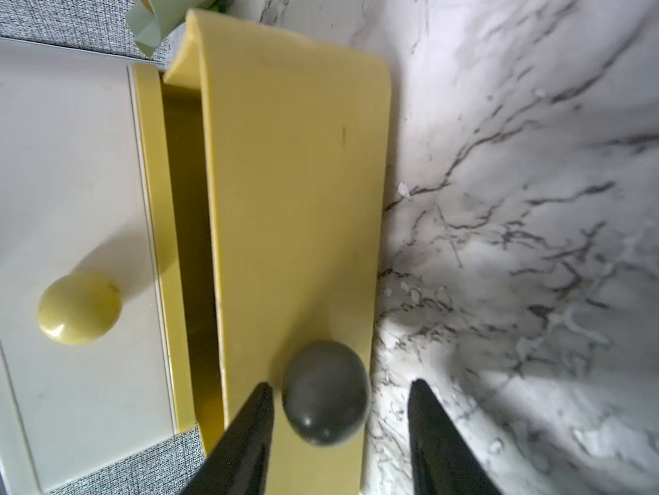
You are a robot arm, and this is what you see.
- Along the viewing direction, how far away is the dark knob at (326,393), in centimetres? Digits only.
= 8.5
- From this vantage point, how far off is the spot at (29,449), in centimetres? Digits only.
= 14.4
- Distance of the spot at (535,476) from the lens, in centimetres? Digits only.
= 8.0
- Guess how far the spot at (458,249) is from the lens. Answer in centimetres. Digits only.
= 8.9
